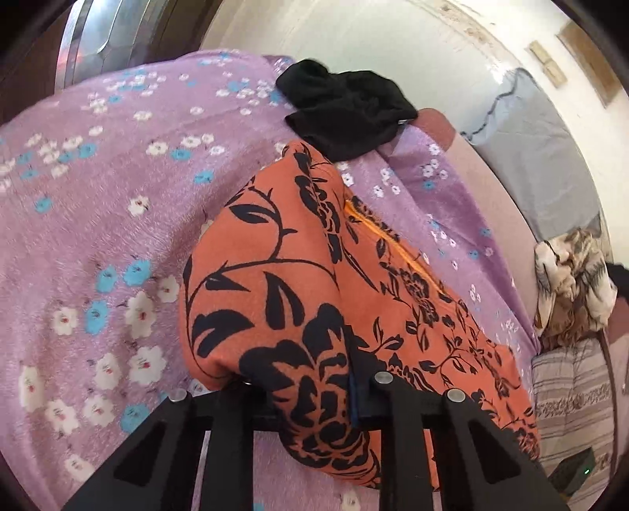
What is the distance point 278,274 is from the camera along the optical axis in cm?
8.1

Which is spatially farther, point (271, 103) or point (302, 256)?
point (271, 103)

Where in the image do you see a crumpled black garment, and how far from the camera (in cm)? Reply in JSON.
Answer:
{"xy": [346, 106], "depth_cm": 36.1}

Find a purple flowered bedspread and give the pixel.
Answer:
[98, 216]

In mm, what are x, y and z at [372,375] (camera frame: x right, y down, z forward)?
(21, 38, 80)

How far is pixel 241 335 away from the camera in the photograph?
6.7 centimetres

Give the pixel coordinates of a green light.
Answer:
(587, 471)

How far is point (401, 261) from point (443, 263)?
20.2cm

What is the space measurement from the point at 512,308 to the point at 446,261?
1.099ft

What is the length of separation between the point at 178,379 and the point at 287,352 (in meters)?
0.094

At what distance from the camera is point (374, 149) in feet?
1.519

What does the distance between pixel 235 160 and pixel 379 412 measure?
0.870 feet

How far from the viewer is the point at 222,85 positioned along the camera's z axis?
1.071 feet

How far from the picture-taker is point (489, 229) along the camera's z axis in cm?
44.8

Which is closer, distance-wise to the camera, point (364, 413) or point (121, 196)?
point (364, 413)

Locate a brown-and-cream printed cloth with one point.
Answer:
[574,283]

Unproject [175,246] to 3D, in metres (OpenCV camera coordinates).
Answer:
(-0.101, -0.018, 0.156)

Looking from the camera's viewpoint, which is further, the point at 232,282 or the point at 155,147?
the point at 155,147

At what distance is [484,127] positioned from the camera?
0.461 metres

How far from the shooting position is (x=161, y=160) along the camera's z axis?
0.187m

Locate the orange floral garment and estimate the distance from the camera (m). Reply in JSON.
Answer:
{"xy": [299, 299], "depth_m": 0.080}

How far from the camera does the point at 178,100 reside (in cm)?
25.0
